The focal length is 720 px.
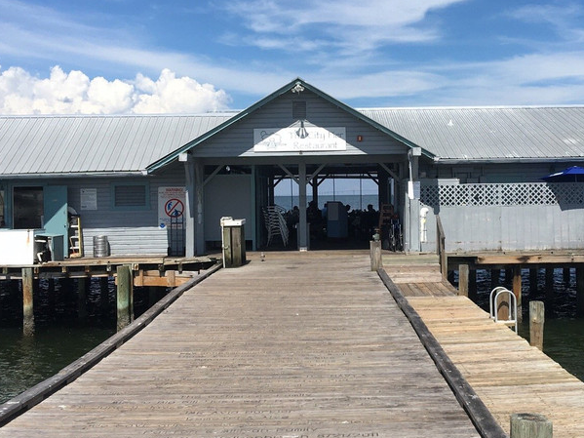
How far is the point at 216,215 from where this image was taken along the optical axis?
22.6 metres

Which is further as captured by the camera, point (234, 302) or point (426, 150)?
point (426, 150)

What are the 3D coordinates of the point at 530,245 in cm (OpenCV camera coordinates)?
(634, 70, 1868)

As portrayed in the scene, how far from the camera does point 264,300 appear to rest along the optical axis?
12862 mm

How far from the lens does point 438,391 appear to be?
7270 mm

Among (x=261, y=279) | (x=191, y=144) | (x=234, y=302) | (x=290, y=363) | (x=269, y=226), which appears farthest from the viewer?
(x=269, y=226)

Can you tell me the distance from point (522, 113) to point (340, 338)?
18876 millimetres

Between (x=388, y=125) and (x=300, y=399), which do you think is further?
(x=388, y=125)

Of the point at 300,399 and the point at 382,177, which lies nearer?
the point at 300,399

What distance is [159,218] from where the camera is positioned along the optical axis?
885 inches

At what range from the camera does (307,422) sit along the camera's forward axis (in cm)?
654

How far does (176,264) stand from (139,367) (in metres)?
10.8

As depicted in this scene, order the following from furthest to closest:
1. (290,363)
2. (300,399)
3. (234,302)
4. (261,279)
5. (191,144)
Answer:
(191,144)
(261,279)
(234,302)
(290,363)
(300,399)

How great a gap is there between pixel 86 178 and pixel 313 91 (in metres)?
7.83

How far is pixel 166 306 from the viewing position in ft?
40.8

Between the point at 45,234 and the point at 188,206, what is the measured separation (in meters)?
4.37

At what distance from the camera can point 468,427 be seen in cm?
620

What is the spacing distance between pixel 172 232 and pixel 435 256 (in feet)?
27.4

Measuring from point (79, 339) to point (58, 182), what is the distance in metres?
5.07

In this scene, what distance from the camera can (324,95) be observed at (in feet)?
63.3

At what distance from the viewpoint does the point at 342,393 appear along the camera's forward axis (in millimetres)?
7361

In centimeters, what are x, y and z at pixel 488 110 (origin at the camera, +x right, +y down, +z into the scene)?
(735, -404, 2632)

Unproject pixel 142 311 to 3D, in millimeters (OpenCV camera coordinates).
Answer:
(-4516, 2824, 22711)
